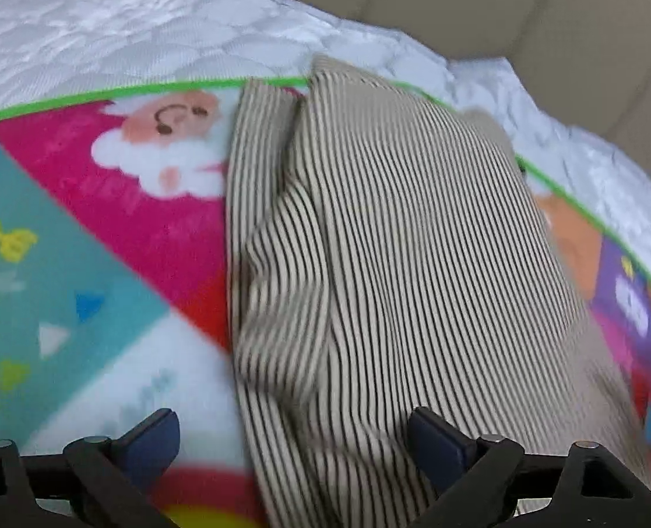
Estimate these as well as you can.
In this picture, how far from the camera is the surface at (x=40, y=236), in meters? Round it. About 0.18 meters from the camera.
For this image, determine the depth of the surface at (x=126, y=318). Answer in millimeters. I'd estimate 166 millimeters.
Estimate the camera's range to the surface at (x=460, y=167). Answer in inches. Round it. 9 inches or so.
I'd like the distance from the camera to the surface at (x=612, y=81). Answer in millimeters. It's 443 millimeters away.
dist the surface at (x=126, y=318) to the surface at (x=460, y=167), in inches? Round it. Approximately 7 inches.
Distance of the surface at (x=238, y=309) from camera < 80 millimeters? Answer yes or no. no
